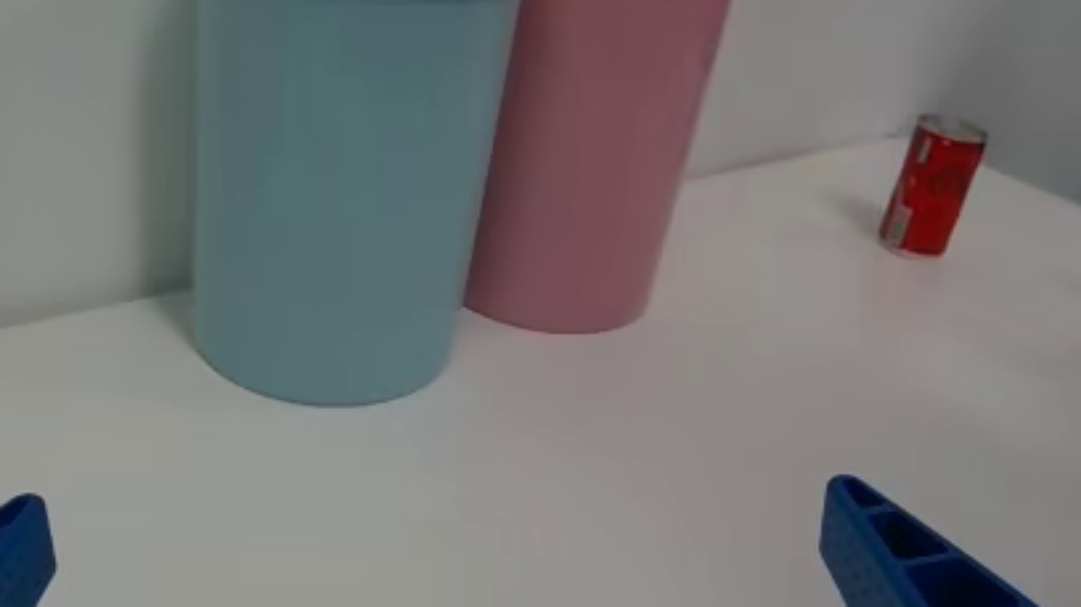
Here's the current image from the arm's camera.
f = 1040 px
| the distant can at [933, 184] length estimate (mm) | 110 |
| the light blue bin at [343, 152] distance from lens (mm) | 470 |
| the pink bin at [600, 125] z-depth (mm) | 577 |
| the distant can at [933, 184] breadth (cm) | 5.3 |
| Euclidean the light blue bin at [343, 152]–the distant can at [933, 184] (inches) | 20.8 |
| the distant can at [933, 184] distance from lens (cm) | 79.2 |
